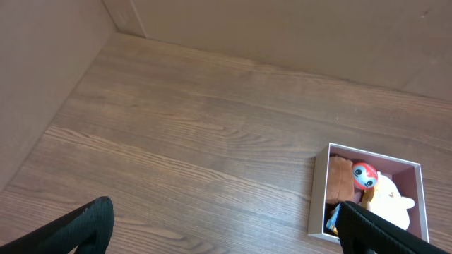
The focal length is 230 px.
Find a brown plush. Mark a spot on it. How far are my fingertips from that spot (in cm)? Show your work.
Where the fingertips would meet: pixel (225, 208), depth: about 9.5 cm
Brown plush: pixel (340, 180), depth: about 47.5 cm
Ahead = object depth - fingertip depth = 47.5 - 9.5 = 38.0 cm
Right of the fingertips: about 23.6 cm
Down from the fingertips: about 7.7 cm
Straight-line distance = sqrt(ahead^2 + right^2 + down^2) = sqrt(38.0^2 + 23.6^2 + 7.7^2) = 45.4 cm
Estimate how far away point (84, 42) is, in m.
0.672
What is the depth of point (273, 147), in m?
0.600
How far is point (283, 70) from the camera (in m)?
0.714
